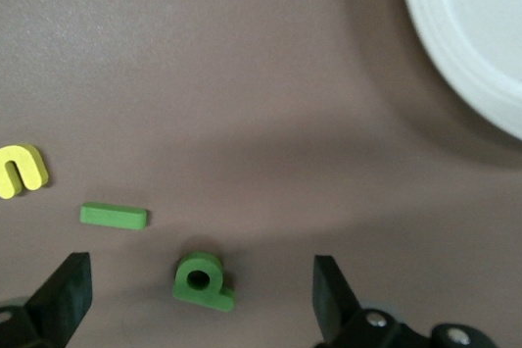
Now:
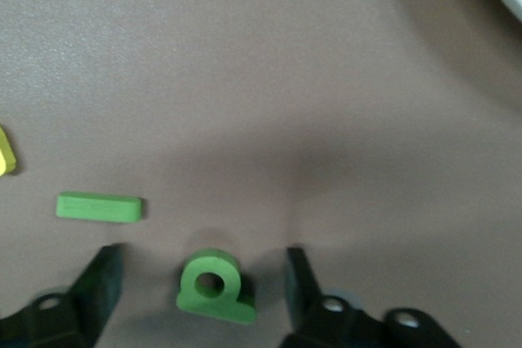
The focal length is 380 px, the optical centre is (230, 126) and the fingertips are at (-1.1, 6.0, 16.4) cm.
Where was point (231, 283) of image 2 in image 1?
[215, 279]
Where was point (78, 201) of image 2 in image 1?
[97, 211]
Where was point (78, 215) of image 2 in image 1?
[97, 222]
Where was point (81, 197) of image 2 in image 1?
[100, 208]
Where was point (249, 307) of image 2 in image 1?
[228, 297]
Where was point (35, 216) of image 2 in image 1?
[63, 220]
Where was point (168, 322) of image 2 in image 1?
[166, 308]
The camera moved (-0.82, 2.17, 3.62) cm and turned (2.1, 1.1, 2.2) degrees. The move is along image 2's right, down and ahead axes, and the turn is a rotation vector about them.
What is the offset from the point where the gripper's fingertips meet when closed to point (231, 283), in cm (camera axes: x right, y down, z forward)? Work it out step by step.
In image 1: (215, 279)
Lens distortion: small, but there's too little parallax to triangulate reliably
Depth by eye ≈ 14.9 cm
Right of the camera = (x - centre x) · depth / focal length = (231 - 230) · 14.9 / 380 = 0.0 cm
Down from the camera = (y - centre y) · depth / focal length = (283 - 126) · 14.9 / 380 = 6.2 cm
Offset = (right, down, depth) - fingertips = (0.0, 6.2, 14.9) - (-1.1, 6.0, 16.4) = (1.1, 0.2, -1.5) cm
Between the fingers? yes
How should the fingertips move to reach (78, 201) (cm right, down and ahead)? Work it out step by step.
In image 1: (97, 211)
Lens distortion: small
Without the rotation = (97, 211) rotated by (-2.1, -1.1, -2.2) degrees = (91, 232)
Shift in y = 232 - 201 = 31 px
Pixels from centre = 232 - 126 = 106 px
Depth = (focal length · move down - pixels from centre · move ahead) / shift = (380 · 2.17 - 106 · 3.62) / 31 = (824.6 - 383.72) / 31 = 440.88 / 31 = 14.2 cm
Right of the camera = (x - centre x) · depth / focal length = (78 - 230) · 14.2 / 380 = -5.7 cm
Down from the camera = (y - centre y) · depth / focal length = (201 - 126) · 14.2 / 380 = 2.8 cm
Offset = (right, down, depth) - fingertips = (-5.7, 2.8, 14.2) - (-1.1, 6.0, 16.4) = (-4.6, -3.2, -2.2) cm
Between the fingers? no
